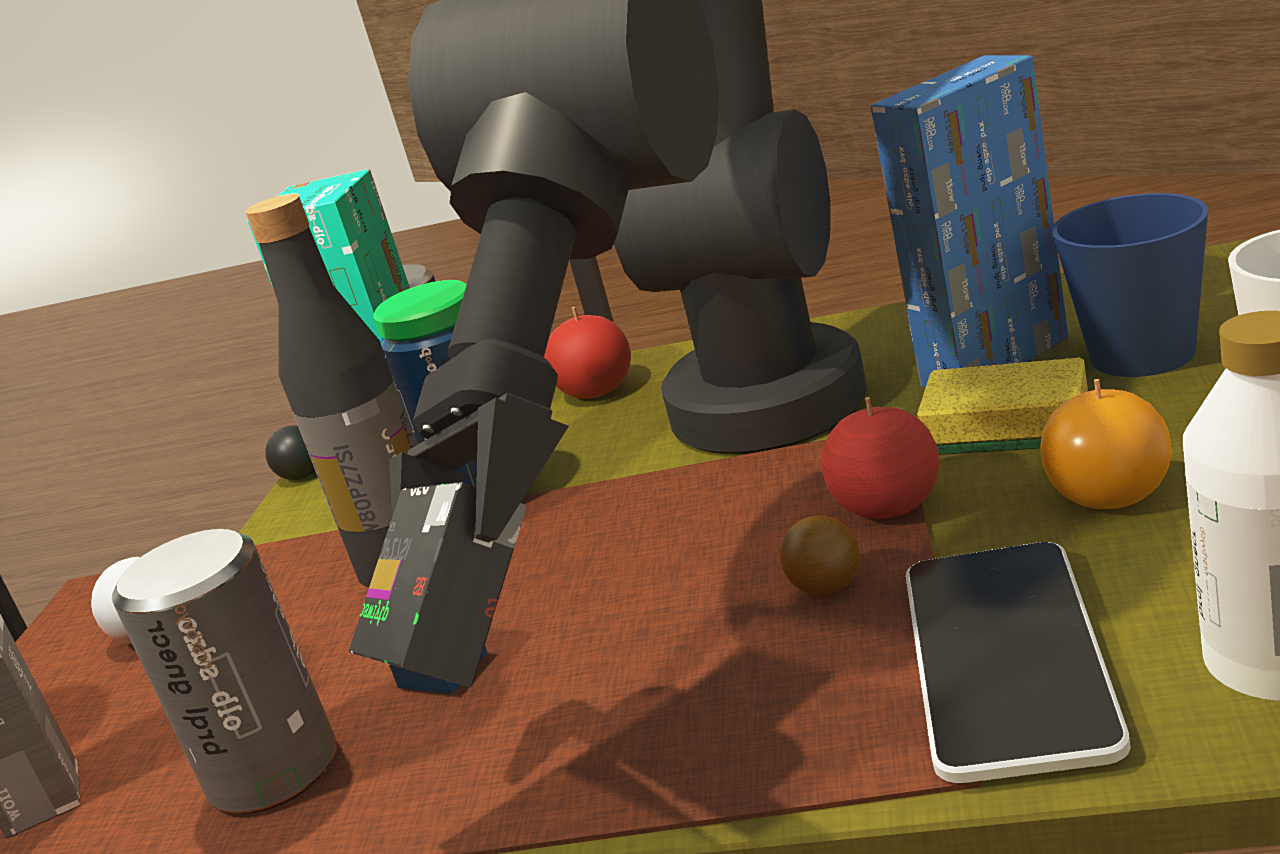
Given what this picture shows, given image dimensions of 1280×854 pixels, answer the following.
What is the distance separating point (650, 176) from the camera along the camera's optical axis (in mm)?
611

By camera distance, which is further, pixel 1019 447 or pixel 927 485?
pixel 1019 447

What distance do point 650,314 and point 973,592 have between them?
3269 mm

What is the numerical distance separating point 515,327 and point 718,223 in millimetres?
264

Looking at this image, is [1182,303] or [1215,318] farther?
[1215,318]

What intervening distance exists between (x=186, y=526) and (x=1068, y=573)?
3.013m

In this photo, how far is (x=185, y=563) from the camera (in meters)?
0.625

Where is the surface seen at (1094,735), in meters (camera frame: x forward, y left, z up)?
(0.545, -0.180, -0.122)

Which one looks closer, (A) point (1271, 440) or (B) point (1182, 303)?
(A) point (1271, 440)

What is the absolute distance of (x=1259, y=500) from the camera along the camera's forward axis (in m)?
0.516

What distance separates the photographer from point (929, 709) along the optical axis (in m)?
0.585

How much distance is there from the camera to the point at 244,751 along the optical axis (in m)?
0.631

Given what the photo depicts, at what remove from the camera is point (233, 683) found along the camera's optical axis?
61.9 centimetres

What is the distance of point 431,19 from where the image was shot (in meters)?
0.626

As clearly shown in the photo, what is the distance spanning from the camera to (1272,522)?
1.700ft

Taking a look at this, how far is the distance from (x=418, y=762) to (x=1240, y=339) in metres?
0.405

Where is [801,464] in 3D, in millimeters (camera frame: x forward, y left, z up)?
(830, -97, -23)
